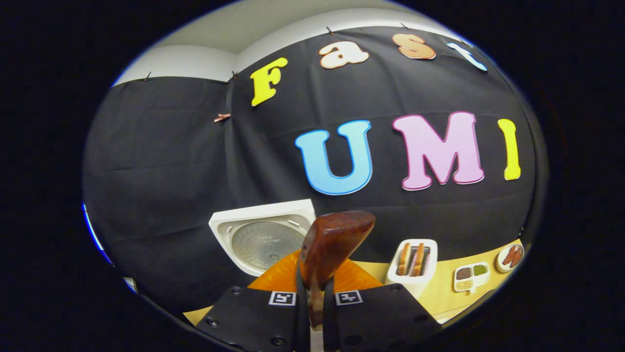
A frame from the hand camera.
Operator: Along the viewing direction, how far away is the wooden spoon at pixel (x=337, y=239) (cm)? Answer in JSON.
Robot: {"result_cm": 6.6}
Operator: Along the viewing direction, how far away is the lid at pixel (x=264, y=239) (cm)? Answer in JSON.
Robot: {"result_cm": 31.7}
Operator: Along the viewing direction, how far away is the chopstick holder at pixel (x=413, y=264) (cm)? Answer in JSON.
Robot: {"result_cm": 27.3}
